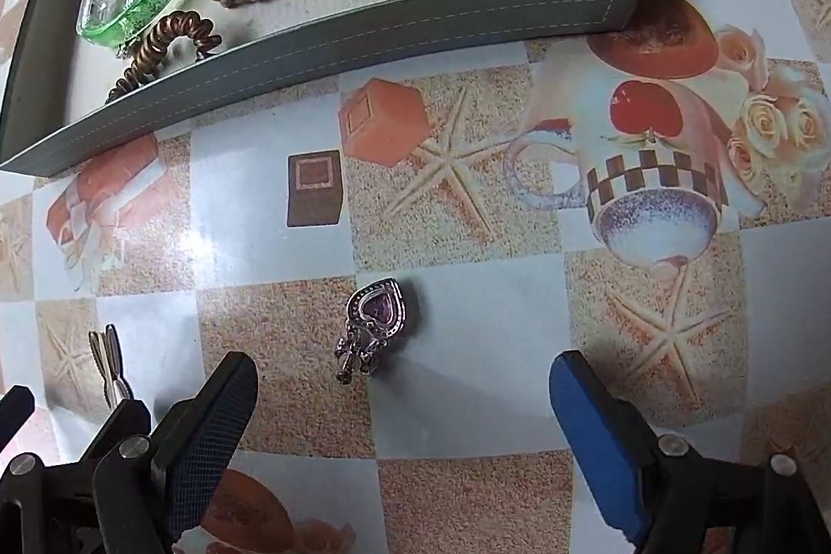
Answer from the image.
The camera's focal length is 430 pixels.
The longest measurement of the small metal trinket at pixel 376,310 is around 3.1 centimeters.
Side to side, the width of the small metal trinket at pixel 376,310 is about 1.5 centimeters.
